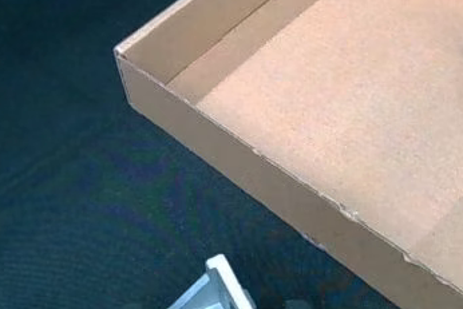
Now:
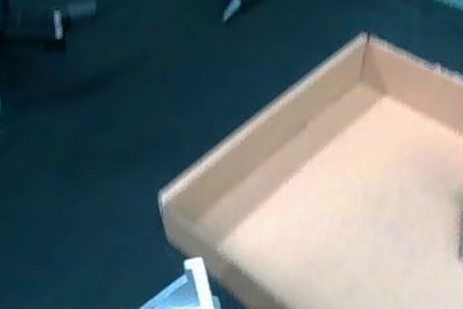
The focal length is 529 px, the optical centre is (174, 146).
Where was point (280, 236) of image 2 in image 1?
[263, 96]
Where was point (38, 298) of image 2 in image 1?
out of view
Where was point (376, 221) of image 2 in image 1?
[376, 77]
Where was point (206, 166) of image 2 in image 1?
[173, 12]
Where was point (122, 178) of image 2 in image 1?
[79, 45]
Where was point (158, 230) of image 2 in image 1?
[120, 97]
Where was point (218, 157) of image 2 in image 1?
[188, 2]
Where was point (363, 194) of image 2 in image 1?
[360, 49]
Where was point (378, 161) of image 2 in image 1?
[377, 14]
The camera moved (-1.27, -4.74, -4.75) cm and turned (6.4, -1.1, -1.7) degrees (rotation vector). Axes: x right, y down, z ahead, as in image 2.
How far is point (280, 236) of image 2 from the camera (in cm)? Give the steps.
In image 1: (263, 96)
Lens distortion: small
With the camera's turn undone = (263, 96) rotated by (-6.4, 1.1, 1.7) degrees = (274, 158)
Parallax in y = 158 - 236 = -78 px
Pixels from centre = 158 - 146 = 12 px
Depth = (focal length × move down - pixels from centre × move ahead) / parallax = (529 × (-4.74) - 12 × (-4.75)) / (-78) = (-2507.46 - (-57)) / (-78) = -2450.46 / (-78) = 31.4 cm
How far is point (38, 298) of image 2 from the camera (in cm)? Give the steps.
In image 1: out of view, so can't triangulate
Depth ≈ 30.4 cm
